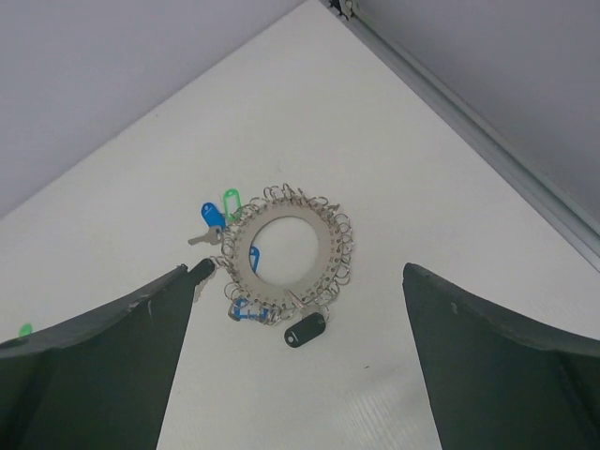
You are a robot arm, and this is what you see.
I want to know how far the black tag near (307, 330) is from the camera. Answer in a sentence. That's 37.1 centimeters.
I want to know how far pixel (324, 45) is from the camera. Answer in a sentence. That's 53.2 centimeters.
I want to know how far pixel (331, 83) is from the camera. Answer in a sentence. That's 50.0 centimeters.
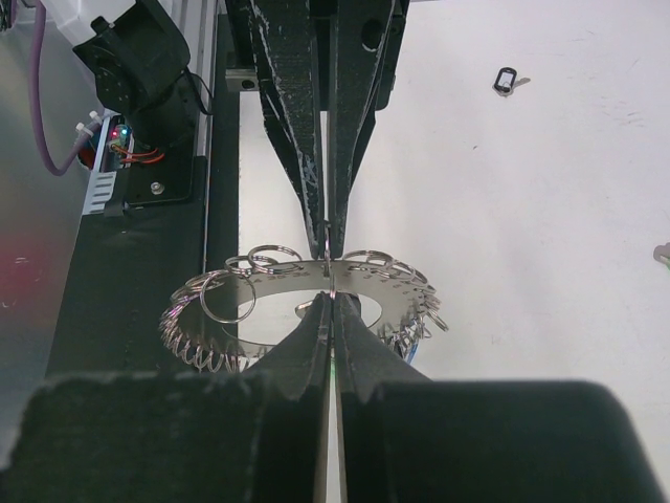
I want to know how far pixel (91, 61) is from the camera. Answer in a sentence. That's 35.1 centimeters.
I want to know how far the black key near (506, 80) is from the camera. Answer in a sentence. That's 51.2 centimeters.
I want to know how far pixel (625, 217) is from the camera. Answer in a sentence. That's 41.8 centimeters.
